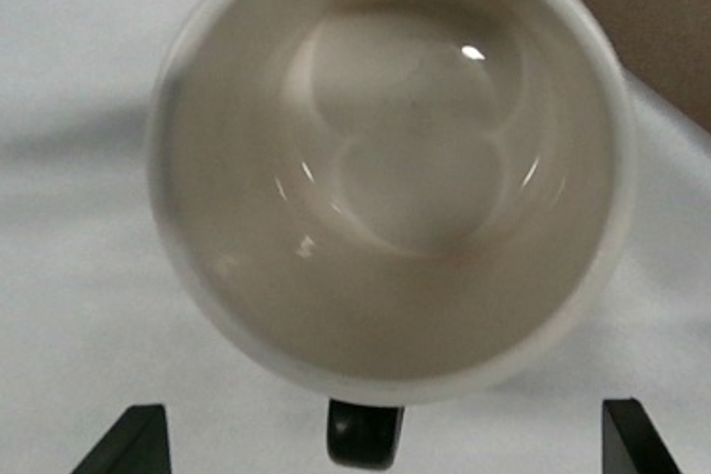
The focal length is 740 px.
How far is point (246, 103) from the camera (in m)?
0.214
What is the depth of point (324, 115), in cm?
22.3
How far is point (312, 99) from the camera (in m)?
0.222
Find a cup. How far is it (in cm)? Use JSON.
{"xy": [390, 141], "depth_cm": 22.3}
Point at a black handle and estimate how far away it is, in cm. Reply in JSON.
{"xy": [362, 434], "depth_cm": 22.6}
